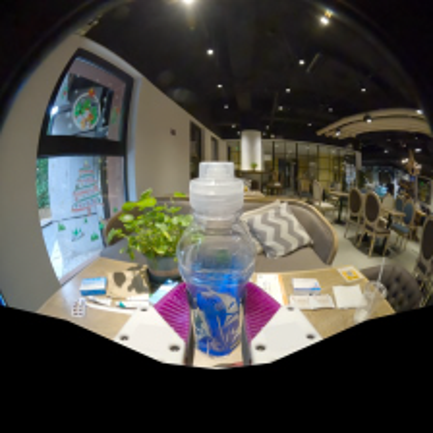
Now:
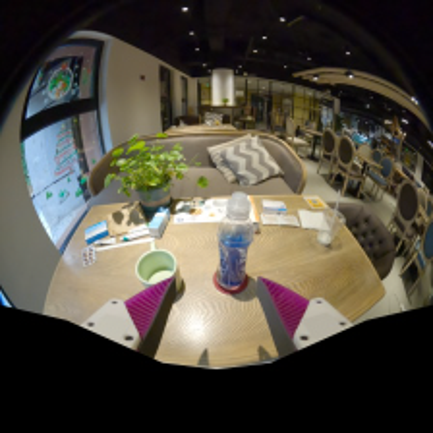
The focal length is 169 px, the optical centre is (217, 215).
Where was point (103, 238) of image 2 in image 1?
[98, 296]
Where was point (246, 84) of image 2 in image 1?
[273, 147]
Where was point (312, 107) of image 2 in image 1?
[336, 167]
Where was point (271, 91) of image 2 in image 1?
[297, 155]
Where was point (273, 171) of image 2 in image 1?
[302, 240]
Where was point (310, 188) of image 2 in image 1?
[339, 255]
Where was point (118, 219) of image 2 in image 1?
[119, 281]
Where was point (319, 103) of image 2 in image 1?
[343, 161]
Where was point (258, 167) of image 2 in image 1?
[286, 237]
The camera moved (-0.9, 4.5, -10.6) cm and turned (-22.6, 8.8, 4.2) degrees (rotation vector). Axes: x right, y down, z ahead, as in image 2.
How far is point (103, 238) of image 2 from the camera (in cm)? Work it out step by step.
In image 1: (98, 296)
Lens distortion: too large to triangulate
Depth ≈ 51.3 cm
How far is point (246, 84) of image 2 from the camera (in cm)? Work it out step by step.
In image 1: (273, 147)
Lens distortion: too large to triangulate
Depth ≈ 460.2 cm
